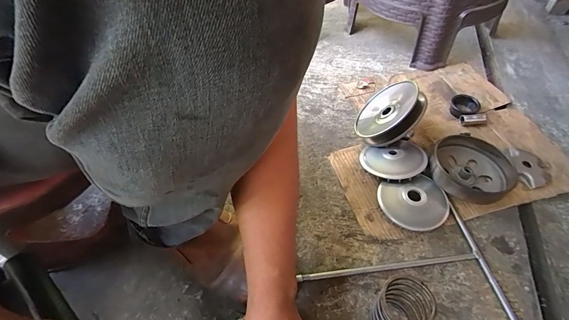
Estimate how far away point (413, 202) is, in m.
0.473
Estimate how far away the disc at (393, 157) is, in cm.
53.2
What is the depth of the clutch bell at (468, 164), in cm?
51.4
